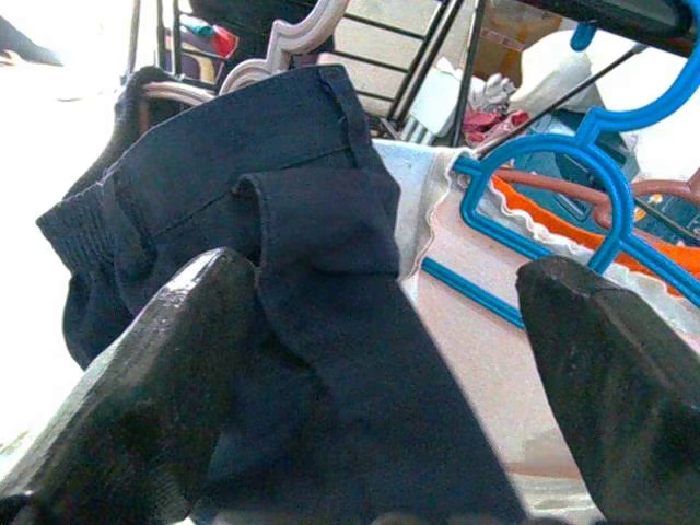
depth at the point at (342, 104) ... 17 centimeters.
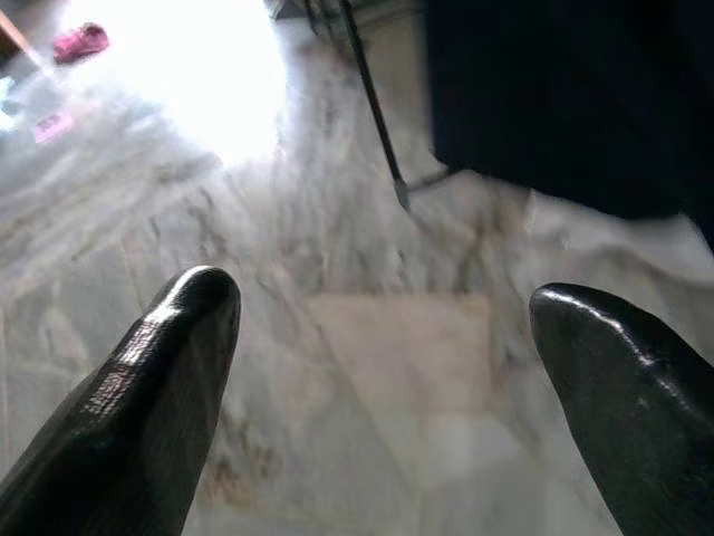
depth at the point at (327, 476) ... 72 centimeters.
